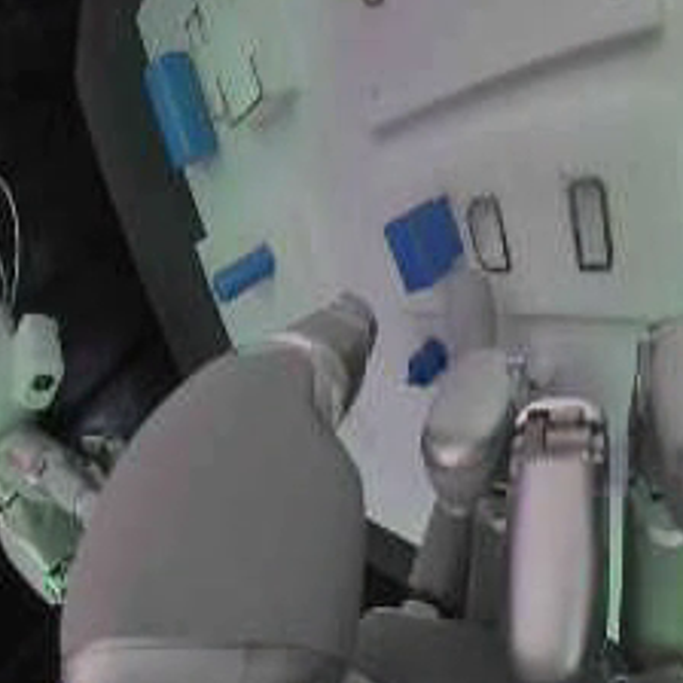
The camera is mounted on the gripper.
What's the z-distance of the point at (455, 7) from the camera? ~112 mm
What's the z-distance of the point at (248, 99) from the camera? ~187 mm
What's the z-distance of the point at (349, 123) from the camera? ~169 mm
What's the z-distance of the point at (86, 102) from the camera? ~467 mm
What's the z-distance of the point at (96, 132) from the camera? ~475 mm
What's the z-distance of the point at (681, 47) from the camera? ~74 mm
